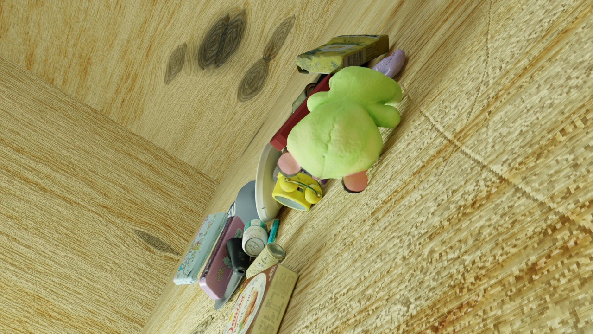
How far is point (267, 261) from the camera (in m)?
0.756
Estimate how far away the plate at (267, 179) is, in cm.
96.1
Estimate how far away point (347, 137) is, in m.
0.568
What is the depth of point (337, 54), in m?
0.855
